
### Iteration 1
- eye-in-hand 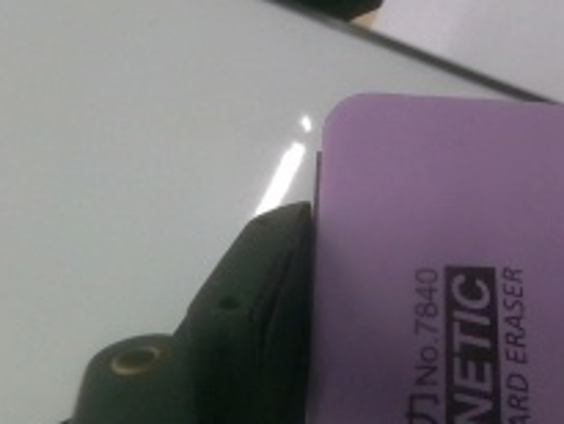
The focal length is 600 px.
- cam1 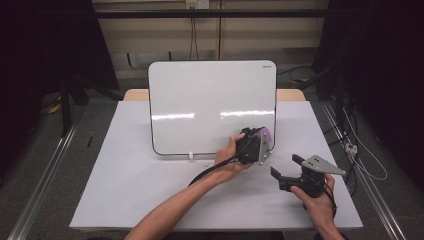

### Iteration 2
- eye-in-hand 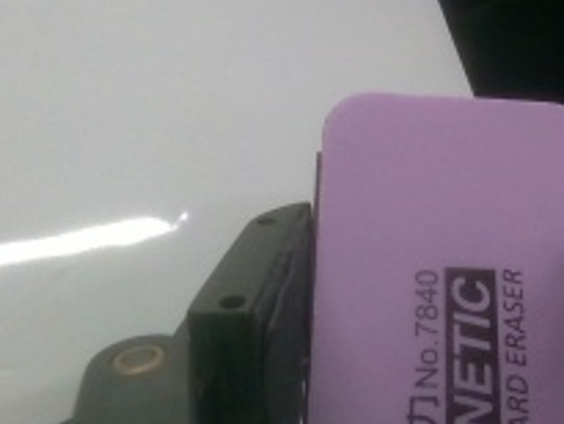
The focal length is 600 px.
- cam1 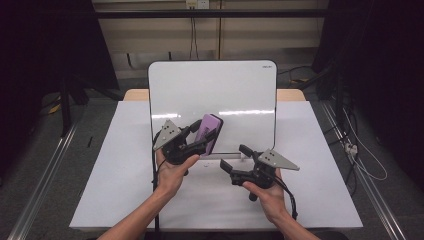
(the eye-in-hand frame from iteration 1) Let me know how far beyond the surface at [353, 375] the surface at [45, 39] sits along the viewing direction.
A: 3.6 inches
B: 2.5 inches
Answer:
B
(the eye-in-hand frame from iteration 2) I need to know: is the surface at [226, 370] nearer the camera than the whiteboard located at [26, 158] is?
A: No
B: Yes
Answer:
B
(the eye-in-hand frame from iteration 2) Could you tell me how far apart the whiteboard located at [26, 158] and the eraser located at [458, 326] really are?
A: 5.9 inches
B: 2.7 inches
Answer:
A
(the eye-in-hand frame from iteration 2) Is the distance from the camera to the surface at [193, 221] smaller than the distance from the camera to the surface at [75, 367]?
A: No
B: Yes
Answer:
A
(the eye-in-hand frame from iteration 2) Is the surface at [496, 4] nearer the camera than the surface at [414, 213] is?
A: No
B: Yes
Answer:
A
